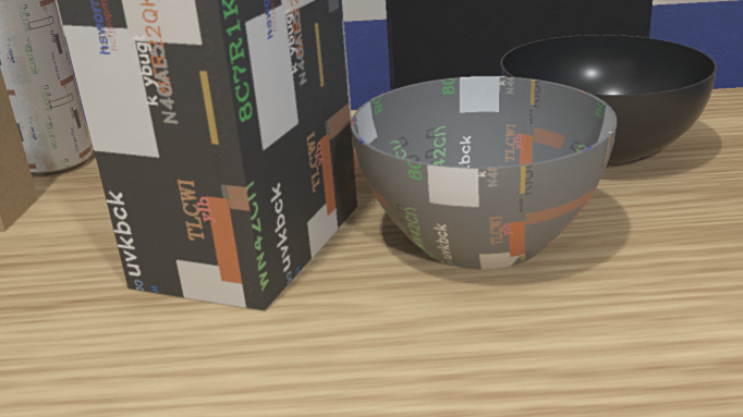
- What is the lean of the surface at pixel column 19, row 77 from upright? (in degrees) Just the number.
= 0
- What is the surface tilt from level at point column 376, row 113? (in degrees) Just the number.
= 85
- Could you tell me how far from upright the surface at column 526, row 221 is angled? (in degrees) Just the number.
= 23
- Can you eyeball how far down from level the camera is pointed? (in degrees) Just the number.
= 26
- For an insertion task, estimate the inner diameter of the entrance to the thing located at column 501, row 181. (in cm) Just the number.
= 13
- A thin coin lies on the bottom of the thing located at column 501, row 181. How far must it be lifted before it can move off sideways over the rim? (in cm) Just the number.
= 7
